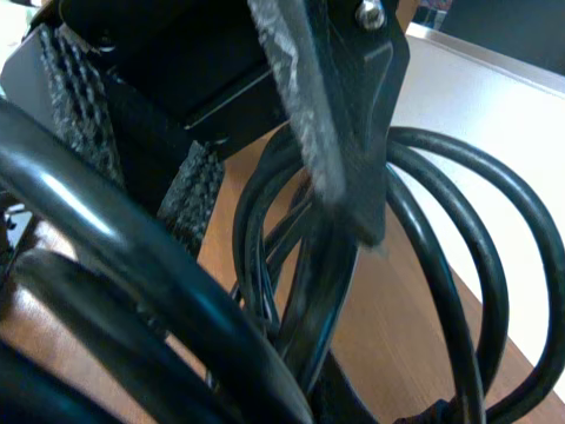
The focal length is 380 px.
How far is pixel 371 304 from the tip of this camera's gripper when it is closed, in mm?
553

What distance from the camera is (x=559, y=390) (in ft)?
1.801

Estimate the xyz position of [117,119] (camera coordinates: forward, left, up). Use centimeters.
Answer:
(10.6, 4.5, 2.5)

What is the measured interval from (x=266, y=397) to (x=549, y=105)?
0.729m

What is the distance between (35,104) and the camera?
0.313 feet

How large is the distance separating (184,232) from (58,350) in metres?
0.407

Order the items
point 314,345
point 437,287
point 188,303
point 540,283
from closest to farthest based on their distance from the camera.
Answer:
point 188,303 < point 314,345 < point 437,287 < point 540,283

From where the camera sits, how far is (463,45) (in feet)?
2.680

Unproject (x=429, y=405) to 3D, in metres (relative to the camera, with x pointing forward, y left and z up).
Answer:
(0.481, -0.188, -0.248)

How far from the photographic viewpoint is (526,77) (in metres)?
0.654

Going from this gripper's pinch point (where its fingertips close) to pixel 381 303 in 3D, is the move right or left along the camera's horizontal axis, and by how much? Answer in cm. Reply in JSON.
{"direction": "right", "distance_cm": 16.2}

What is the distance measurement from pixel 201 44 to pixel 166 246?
8.0 centimetres

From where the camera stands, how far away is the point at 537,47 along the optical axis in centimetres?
77.5

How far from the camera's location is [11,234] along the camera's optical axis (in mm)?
513

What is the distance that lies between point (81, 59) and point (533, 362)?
28.43 inches

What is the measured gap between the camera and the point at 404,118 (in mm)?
971

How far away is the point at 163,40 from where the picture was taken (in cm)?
10.9

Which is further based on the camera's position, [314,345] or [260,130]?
[260,130]

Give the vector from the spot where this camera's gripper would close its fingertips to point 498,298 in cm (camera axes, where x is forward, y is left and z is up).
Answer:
(1.2, -5.9, 1.0)

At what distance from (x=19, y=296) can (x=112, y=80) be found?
0.468 meters

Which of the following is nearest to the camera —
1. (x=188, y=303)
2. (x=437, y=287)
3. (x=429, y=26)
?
(x=188, y=303)

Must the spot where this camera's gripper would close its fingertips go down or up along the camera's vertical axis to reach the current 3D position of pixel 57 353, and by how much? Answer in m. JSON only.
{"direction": "down", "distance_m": 0.119}

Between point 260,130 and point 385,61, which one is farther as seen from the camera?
point 260,130

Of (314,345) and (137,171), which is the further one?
(137,171)

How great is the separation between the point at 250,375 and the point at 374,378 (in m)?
0.496

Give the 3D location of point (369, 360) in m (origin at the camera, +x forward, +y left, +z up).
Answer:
(0.518, -0.119, -0.203)

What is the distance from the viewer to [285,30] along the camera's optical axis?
64mm
